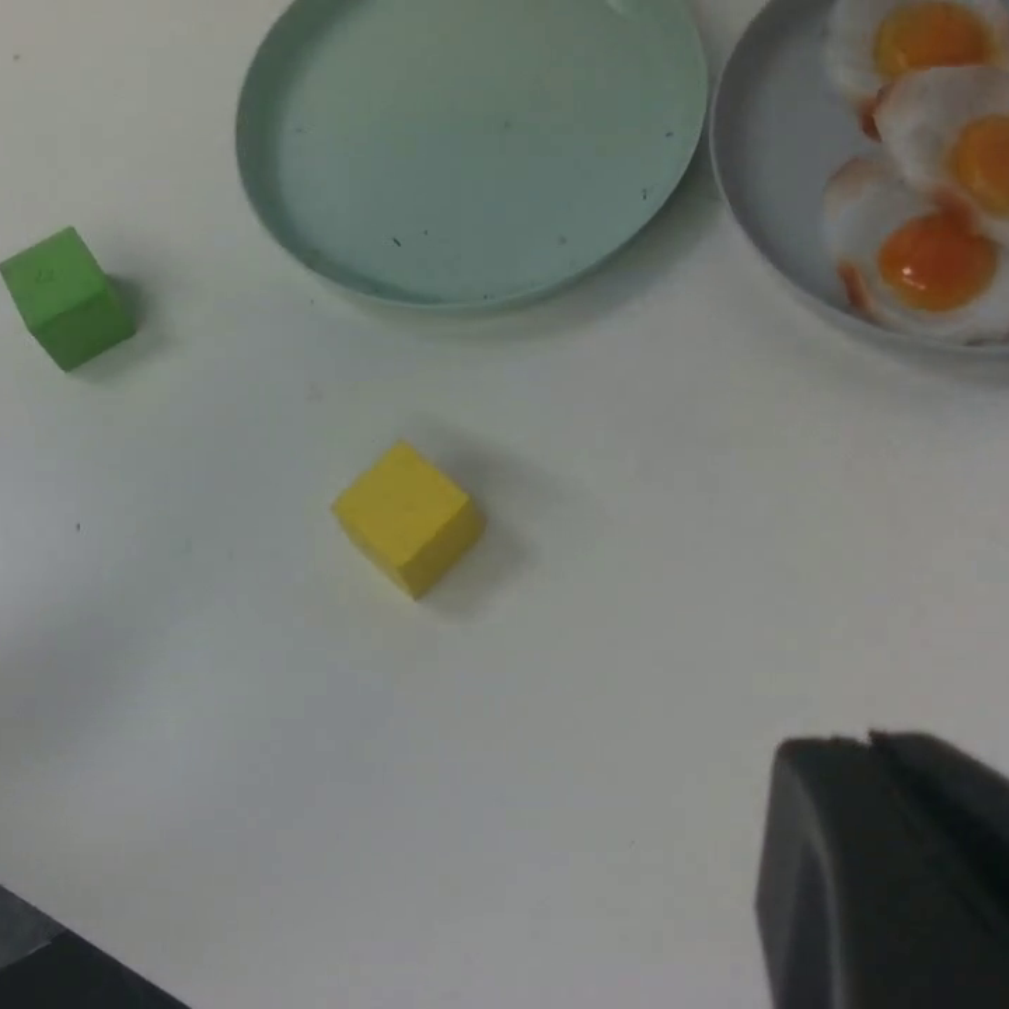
For grasp planning purposes, which is wider in reality, the egg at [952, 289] or the green block at [67, 303]?
A: the egg B: the green block
A: the egg
Picture-wise, does getting the yellow block at [411, 516] to the green block at [67, 303] require moving it down or up?
A: down B: up
B: up
Which direction, right or left, would a robot push the green block at [67, 303] to get it to the yellow block at [411, 516]?
A: right B: left
A: right
On the image's horizontal axis, does the egg fall left or right of the yellow block at [411, 516]?
A: left B: right
B: right
